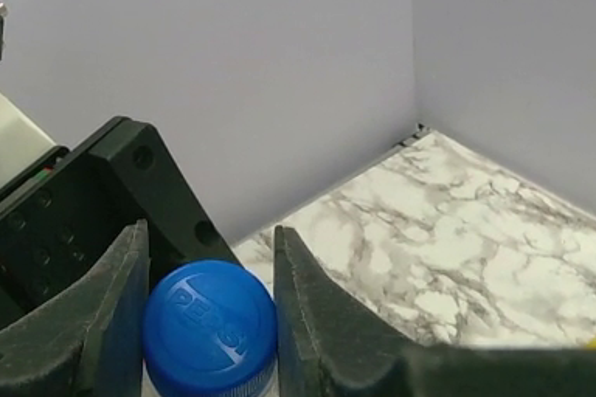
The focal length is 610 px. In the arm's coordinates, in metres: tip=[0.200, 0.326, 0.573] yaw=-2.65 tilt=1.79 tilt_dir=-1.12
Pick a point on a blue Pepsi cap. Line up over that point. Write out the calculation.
Blue Pepsi cap: pixel (210, 332)
Going straight down, the gripper lands: below the picture
Offset right in the picture ≈ 0.000 m
Offset up in the picture ≈ -0.030 m (as if seen from straight overhead; perspective puts the point's pixel above the landing spot)
Picture right, in the arm's axes = (cos(yaw), sin(yaw)) = (cos(-2.65), sin(-2.65)) = (-0.882, -0.472)
Picture up, in the arm's axes = (-sin(yaw), cos(yaw)) = (0.472, -0.882)
Move = offset right · picture right + offset up · picture up = 0.000 · (-0.882, -0.472) + (-0.030) · (0.472, -0.882) = (-0.014, 0.026) m
New position = tip + move = (0.200, 0.326) + (-0.014, 0.026) = (0.186, 0.352) m
Distance to move = √((-0.014)² + 0.026²) = 0.030 m
Lined up to begin with (within 0.02 m)? 0.030 ≥ 0.02, so no
